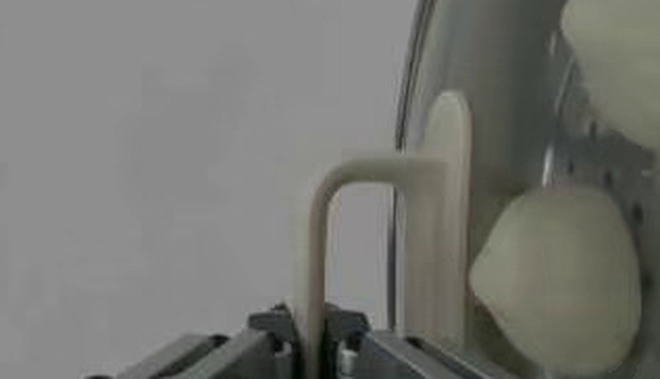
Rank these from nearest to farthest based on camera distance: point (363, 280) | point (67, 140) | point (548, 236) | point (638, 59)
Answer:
point (638, 59) → point (548, 236) → point (67, 140) → point (363, 280)

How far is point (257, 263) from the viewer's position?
53.1cm

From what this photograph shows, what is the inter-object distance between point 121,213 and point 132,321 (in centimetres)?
8.3

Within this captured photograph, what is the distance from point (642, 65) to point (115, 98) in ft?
1.322

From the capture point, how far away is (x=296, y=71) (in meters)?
0.523

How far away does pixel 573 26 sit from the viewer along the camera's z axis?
0.666ft

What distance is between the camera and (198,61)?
0.512 m

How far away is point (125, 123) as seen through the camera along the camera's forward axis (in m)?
0.509

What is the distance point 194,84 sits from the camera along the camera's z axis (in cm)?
51.4

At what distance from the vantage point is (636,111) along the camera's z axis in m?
0.200

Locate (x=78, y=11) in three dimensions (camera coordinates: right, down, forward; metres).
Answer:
(-0.188, -0.132, 0.491)

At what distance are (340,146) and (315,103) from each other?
3.9 cm

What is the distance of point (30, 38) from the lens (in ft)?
1.595

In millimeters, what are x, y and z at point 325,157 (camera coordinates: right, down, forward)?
(-4, -25, 531)

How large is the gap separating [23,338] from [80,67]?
209 mm

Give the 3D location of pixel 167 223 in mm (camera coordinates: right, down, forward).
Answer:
(-125, 26, 520)

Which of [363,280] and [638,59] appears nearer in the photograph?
[638,59]

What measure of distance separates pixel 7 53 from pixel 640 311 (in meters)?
0.442

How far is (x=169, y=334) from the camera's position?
1.719 ft

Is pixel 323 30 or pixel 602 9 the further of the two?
pixel 323 30

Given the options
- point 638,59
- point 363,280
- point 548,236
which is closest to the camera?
point 638,59

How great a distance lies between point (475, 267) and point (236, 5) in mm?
308
